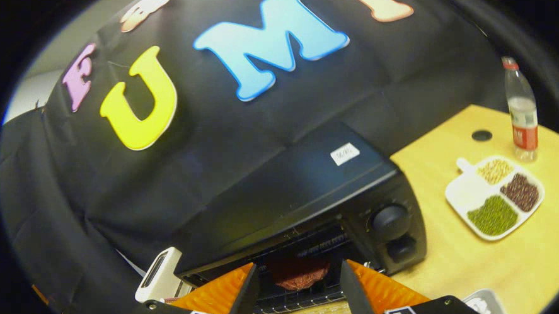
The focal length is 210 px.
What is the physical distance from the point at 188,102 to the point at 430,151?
23.98 inches

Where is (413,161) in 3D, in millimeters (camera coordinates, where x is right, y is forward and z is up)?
(305, 389, -2)

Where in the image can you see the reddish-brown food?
[299,272]

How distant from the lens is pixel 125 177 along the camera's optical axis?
0.53 m

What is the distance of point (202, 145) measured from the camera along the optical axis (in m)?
0.50

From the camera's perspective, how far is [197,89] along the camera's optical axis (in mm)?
464

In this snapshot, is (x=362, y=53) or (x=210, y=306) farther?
(x=362, y=53)

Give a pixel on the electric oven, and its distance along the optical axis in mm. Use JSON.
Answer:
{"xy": [293, 202], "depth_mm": 204}

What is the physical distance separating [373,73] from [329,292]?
0.51 meters

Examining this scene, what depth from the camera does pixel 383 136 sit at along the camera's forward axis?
1.474 feet

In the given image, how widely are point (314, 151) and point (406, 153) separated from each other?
0.29 metres

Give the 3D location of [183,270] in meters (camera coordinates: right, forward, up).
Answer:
(-0.143, 0.220, -0.177)

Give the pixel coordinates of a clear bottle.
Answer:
(522, 111)

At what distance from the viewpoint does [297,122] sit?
472 mm

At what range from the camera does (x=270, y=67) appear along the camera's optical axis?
446 millimetres

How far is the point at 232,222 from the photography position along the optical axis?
0.25 m

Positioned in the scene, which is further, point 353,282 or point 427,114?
point 427,114

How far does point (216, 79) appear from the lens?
0.46m

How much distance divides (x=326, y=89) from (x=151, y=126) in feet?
1.56

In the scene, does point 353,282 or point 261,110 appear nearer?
point 353,282
